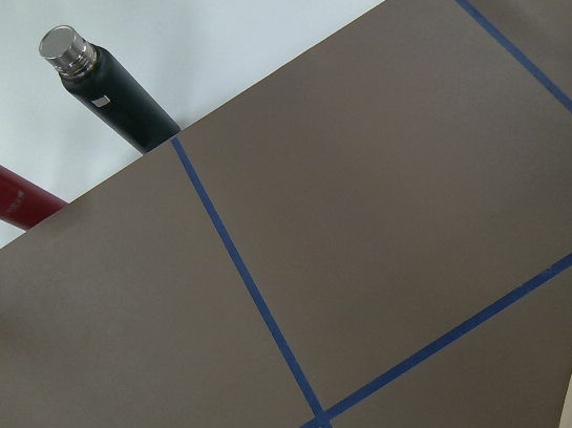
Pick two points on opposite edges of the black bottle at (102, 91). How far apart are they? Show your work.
Physical size ≈ 6.8 cm
Endpoints: (87, 107), (125, 69)
Size in the image = √((125 − 87)² + (107 − 69)²) = 54 px
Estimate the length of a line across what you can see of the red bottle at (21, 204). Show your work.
Physical size ≈ 5.8 cm
Endpoints: (11, 222), (33, 184)
Size in the image = √((33 − 11)² + (222 − 184)²) = 44 px
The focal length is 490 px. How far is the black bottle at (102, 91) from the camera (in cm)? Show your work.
Depth = focal length × physical size ÷ size in the image = 490 × 6.8 ÷ 54 = 61.7 cm
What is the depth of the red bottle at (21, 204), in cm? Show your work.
Depth = focal length × physical size ÷ size in the image = 490 × 5.8 ÷ 44 = 64.6 cm
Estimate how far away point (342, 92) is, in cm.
60.4
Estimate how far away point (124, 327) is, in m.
0.560
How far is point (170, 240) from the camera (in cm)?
58.6
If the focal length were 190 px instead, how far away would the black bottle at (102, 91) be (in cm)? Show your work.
Depth = focal length × physical size ÷ size in the image = 190 × 6.8 ÷ 54 = 23.9 cm
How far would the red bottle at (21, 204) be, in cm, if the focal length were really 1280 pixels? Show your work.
Depth = focal length × physical size ÷ size in the image = 1280 × 5.8 ÷ 44 = 168.7 cm
